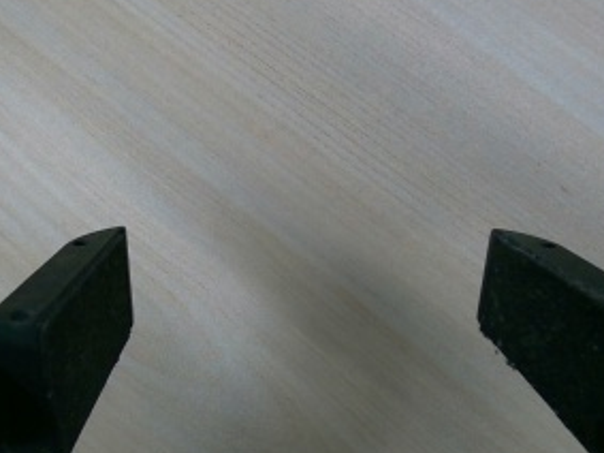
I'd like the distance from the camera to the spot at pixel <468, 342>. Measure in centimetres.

~15.0 centimetres

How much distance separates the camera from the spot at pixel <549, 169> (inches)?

~5.7 inches

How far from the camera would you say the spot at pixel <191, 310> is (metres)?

~0.152 metres

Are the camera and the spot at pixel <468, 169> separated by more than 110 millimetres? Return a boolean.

True

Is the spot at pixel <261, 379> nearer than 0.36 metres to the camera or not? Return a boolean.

True

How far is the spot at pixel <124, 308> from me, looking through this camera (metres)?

~0.096 metres

